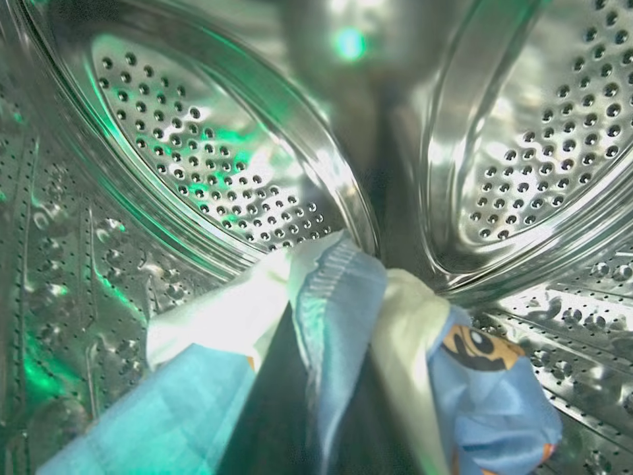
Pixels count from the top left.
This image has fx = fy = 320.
Operator: camera to the spot at pixel (x=502, y=181) distance pls
Robot: Roughly 26.3cm from the viewpoint.
Operator: What's the 3D distance the spot at pixel (x=424, y=258) to the spot at pixel (x=65, y=324)?
Robot: Roughly 29.8cm.
Operator: Estimate the camera's range to the spot at pixel (x=65, y=324).
Robot: Depth: 23.2cm.
Operator: Estimate the camera's range to the spot at pixel (x=424, y=258).
Robot: I'd estimate 31.1cm.
Operator: how far away is the spot at pixel (x=99, y=185) from the spot at pixel (x=502, y=181)
Robot: Straight line: 35.8cm.
Operator: What is the Euclidean distance between the spot at pixel (x=265, y=178) and the spot at pixel (x=221, y=208)?
Robot: About 6.5cm apart.
Operator: Tell me how far into the scene the spot at pixel (x=277, y=190) sits, measured from the camera.
Robot: Around 32.2cm.
Operator: I want to know how far the spot at pixel (x=221, y=208) is from the camera.
Robot: Estimated at 34.4cm.
